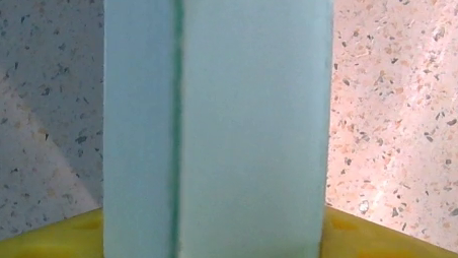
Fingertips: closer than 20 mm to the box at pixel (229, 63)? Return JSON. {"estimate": false}
